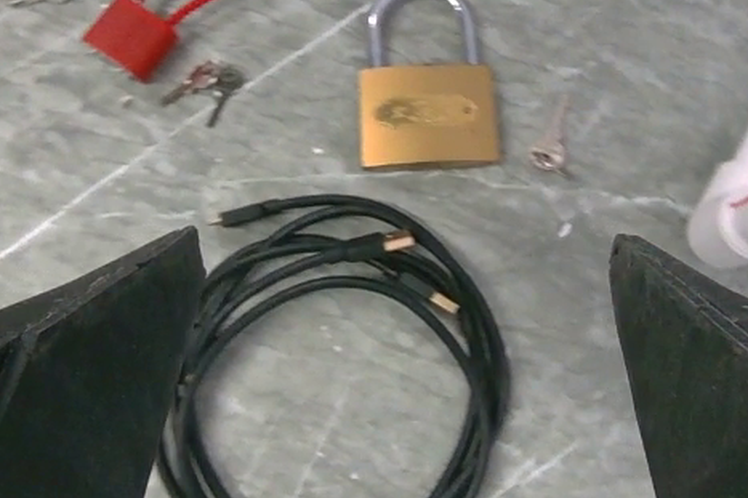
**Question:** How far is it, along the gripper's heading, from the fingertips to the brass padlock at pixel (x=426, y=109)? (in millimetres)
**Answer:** About 156 mm, forward only.

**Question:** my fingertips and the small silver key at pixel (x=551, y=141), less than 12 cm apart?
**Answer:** nope

